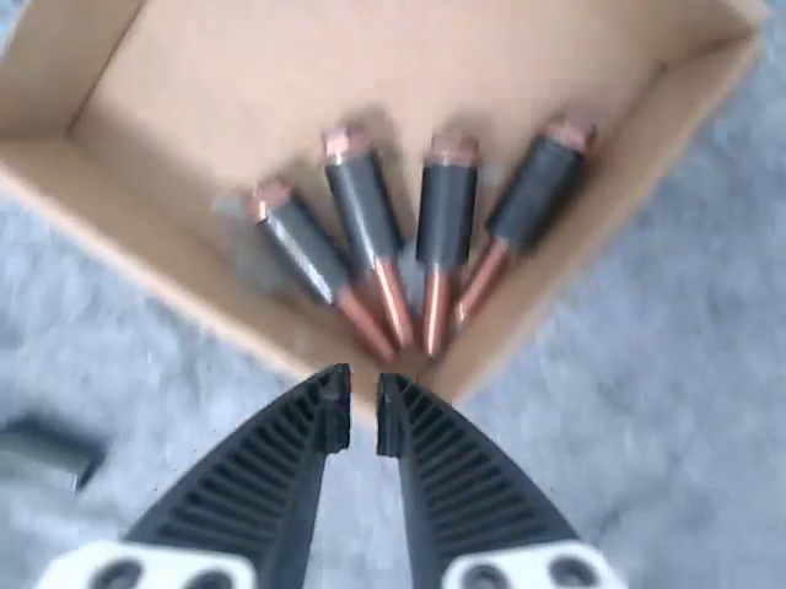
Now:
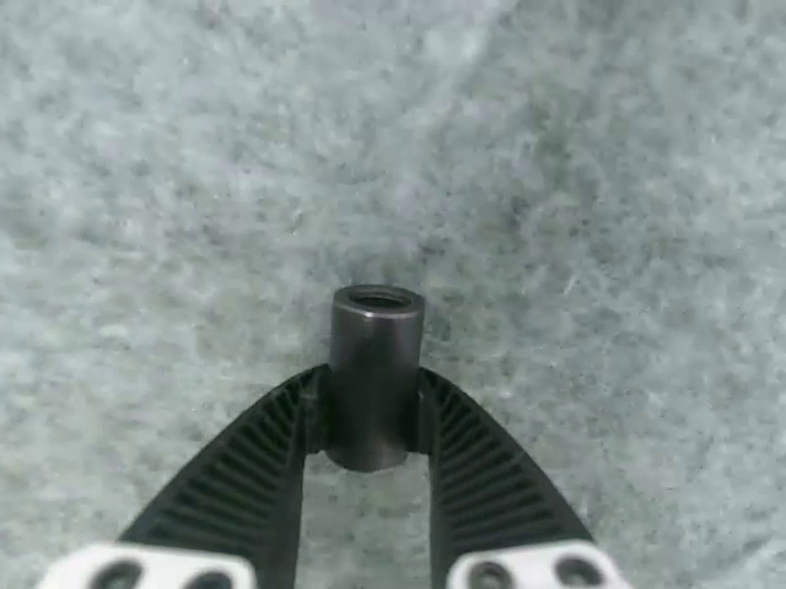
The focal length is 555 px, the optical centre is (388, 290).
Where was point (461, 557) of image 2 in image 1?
on the gripper
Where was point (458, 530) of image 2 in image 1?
on the gripper
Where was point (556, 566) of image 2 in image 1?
on the gripper
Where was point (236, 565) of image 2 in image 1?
on the gripper
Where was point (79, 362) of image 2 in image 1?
out of view
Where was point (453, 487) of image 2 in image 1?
on the gripper
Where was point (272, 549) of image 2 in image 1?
on the gripper
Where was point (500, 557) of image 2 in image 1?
on the gripper
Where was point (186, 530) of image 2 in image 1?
on the gripper
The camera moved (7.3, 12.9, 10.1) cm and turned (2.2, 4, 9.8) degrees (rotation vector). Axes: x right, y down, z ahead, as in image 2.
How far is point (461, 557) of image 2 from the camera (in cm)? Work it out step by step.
Match in image 1: it moves with the camera, so can't triangulate
Depth: about 7.9 cm
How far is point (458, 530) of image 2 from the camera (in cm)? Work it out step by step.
Match in image 1: it moves with the camera, so can't triangulate
Depth: about 8.5 cm
